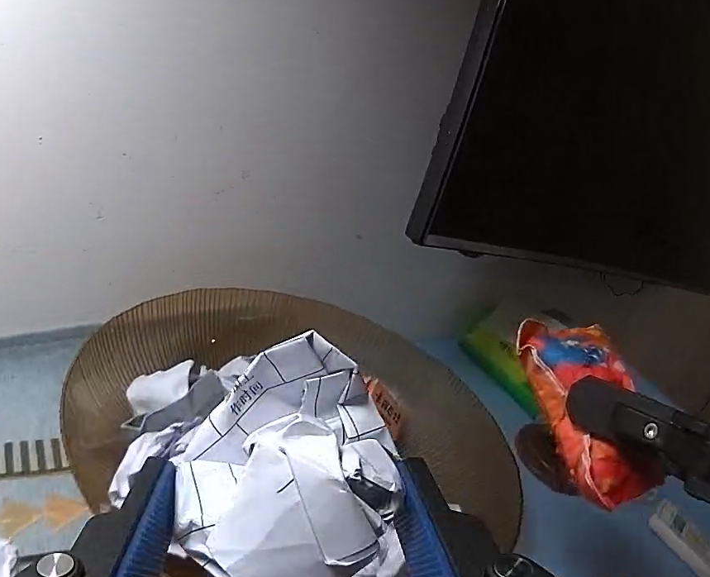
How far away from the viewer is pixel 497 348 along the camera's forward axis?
53.2 cm

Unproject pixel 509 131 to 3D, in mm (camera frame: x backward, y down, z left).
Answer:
(-313, -104, -103)

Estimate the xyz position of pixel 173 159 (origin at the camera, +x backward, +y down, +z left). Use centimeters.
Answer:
(-31.4, -8.7, 11.7)

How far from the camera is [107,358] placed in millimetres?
269

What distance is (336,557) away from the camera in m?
0.089

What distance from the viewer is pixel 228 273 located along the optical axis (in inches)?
15.01

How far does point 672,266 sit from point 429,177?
0.499 metres

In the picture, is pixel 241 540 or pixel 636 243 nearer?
pixel 241 540

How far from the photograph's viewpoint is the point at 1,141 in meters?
0.239

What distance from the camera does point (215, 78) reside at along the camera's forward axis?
30.1 cm

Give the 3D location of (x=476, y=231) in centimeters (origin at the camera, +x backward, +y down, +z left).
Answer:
(-34.4, -4.0, -8.4)

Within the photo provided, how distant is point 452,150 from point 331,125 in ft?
0.355

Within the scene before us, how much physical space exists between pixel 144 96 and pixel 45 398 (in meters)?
0.211

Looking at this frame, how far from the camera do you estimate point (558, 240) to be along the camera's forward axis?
0.408 meters

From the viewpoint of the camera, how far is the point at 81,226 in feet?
0.973

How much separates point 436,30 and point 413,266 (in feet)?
0.732

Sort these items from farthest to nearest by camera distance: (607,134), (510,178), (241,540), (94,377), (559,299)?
(559,299) > (607,134) > (510,178) > (94,377) > (241,540)

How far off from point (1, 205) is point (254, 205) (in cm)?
18.0

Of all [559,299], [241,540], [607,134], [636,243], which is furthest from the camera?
[559,299]

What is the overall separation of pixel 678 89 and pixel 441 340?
38.9 cm

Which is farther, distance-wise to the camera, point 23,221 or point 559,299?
point 559,299

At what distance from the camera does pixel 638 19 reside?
32.5 centimetres

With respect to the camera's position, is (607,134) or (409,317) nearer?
(607,134)
